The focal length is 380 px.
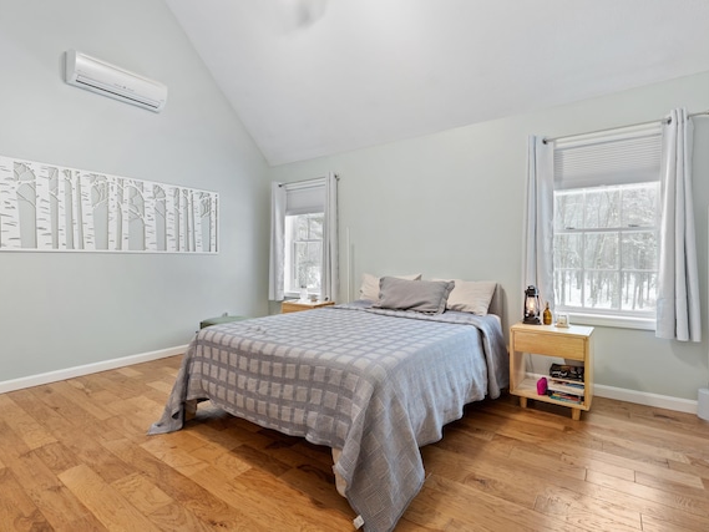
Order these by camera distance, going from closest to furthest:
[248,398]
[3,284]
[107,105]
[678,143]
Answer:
[248,398] < [678,143] < [3,284] < [107,105]

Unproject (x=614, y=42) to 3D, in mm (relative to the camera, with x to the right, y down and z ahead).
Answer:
(1781, -1524, 2608)

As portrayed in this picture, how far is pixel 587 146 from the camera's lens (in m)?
2.97

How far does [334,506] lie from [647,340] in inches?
99.1

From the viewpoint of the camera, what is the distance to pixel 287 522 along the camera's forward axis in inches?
60.5

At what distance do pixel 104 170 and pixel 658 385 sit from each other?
16.2 ft

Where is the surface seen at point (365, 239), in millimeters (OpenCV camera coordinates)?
(127, -293, 4289)

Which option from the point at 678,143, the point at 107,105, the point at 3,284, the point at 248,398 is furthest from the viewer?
the point at 107,105

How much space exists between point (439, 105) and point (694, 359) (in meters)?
2.77

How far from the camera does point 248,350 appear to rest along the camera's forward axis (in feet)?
6.99

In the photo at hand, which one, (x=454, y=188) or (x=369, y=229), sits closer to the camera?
(x=454, y=188)

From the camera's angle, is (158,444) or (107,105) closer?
(158,444)

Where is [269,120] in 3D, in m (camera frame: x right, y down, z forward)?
(-1.02, -1.75, 4.60)

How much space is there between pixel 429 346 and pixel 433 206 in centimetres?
198

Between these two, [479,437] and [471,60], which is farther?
[471,60]

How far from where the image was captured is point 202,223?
443cm

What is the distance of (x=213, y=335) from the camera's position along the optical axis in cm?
237

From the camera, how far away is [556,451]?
210cm

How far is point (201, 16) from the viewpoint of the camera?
12.7 feet

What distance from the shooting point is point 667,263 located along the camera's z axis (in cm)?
256

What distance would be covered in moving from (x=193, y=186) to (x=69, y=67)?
4.79 ft

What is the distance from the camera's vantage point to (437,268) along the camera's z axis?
147 inches

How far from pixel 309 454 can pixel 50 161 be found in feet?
10.6
